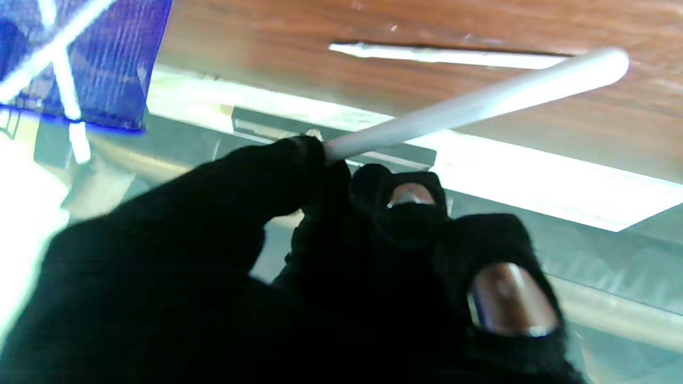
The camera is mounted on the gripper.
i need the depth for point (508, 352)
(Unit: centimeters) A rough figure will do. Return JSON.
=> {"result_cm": 6}
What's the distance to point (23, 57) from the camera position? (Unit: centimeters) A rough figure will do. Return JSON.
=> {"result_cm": 15}
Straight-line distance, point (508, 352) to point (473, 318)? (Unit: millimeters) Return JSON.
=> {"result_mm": 9}
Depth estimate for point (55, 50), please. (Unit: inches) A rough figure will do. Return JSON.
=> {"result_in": 6}
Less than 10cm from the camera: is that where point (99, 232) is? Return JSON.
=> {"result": true}
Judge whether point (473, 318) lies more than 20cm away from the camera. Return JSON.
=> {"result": false}
